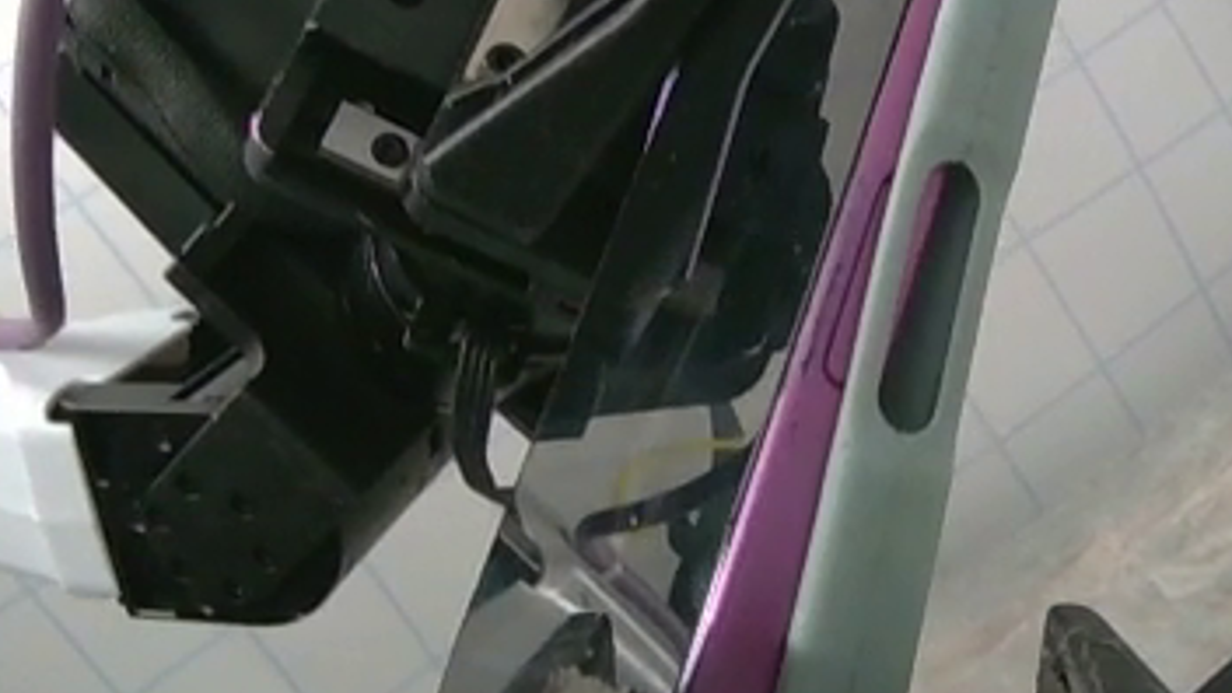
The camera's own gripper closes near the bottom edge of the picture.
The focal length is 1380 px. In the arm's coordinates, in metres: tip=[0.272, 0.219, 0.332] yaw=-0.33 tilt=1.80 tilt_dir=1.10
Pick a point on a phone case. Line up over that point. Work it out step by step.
Phone case: pixel (992, 131)
Going straight down, the gripper lands at: (830, 681)
Error right in the picture ≈ 0.030 m
Error up in the picture ≈ 0.019 m
Picture right, in the arm's axes = (cos(yaw), sin(yaw)) = (cos(-0.33), sin(-0.33)) = (0.946, -0.324)
Picture up, in the arm's axes = (-sin(yaw), cos(yaw)) = (0.324, 0.946)
Move = error right × picture right + error up × picture up = 0.030 × (0.946, -0.324) + 0.019 × (0.324, 0.946) = (0.035, 0.008) m
Goal = tip + move = (0.272, 0.219) + (0.035, 0.008) = (0.307, 0.227) m
Distance to move = √(0.035² + 0.008²) = 0.036 m
Lined up already (within 0.02 m)? 0.036 ≥ 0.02, so no
